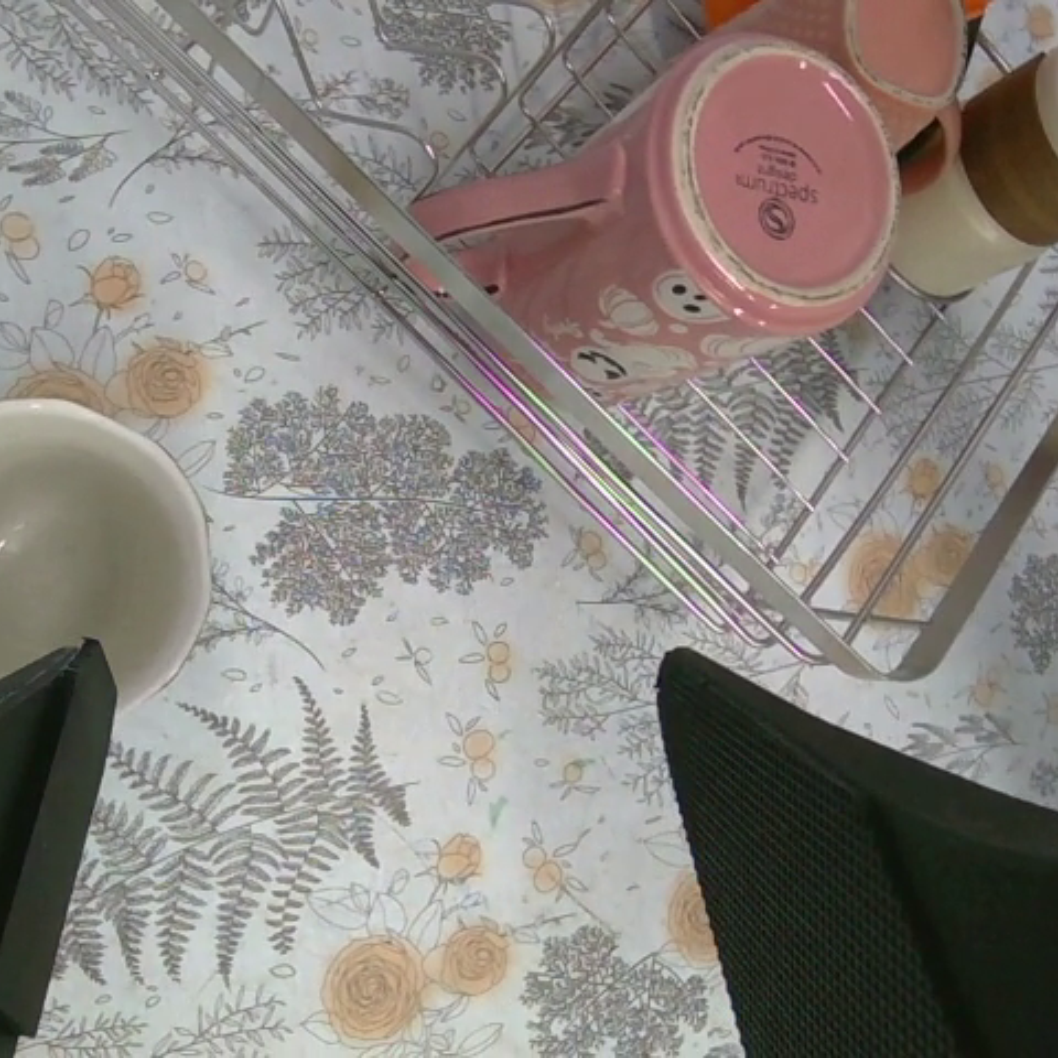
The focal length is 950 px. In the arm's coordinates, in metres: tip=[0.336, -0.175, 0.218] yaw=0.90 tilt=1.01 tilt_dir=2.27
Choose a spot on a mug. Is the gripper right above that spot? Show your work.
Mug: at (677, 252)
Where the gripper would land: (209, 649)
Error right in the image: about 0.103 m
Error up in the image: about 0.106 m
Image right, in the arm's axes = (cos(yaw), sin(yaw)) = (cos(0.90), sin(0.90)) = (0.622, 0.783)
Image up, in the arm's axes = (-sin(yaw), cos(yaw)) = (-0.783, 0.622)
Move = error right * image right + error up * image up = 0.103 * (0.622, 0.783) + 0.106 * (-0.783, 0.622) = (-0.019, 0.147) m
Goal = tip + move = (0.336, -0.175) + (-0.019, 0.147) = (0.317, -0.028) m
Length of the move = sqrt((-0.019)^2 + 0.147^2) = 0.148 m
Lined up (within 0.02 m)? 0.148 >= 0.02, so no
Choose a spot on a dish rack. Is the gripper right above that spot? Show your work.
Dish rack: at (781, 479)
Where the gripper would land: (209, 649)
Error right in the image: about 0.250 m
Error up in the image: about 0.076 m
Image right, in the arm's axes = (cos(yaw), sin(yaw)) = (cos(0.90), sin(0.90)) = (0.622, 0.783)
Image up, in the arm's axes = (-sin(yaw), cos(yaw)) = (-0.783, 0.622)
Move = error right * image right + error up * image up = 0.250 * (0.622, 0.783) + 0.076 * (-0.783, 0.622) = (0.096, 0.243) m
Goal = tip + move = (0.336, -0.175) + (0.096, 0.243) = (0.432, 0.068) m
Length of the move = sqrt(0.096^2 + 0.243^2) = 0.261 m
Lined up (within 0.02 m)? 0.261 >= 0.02, so no
